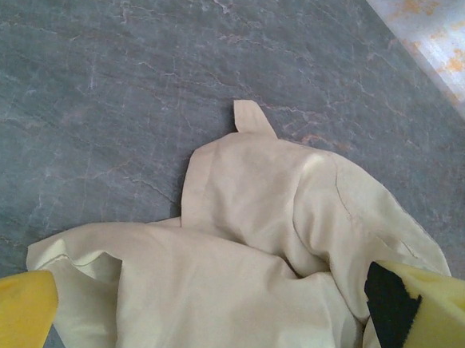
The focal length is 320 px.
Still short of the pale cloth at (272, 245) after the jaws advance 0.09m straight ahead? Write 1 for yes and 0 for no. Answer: 1
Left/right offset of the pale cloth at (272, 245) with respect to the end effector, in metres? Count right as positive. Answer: 0.053
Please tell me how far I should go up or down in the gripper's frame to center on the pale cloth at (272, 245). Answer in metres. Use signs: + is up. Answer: -0.108
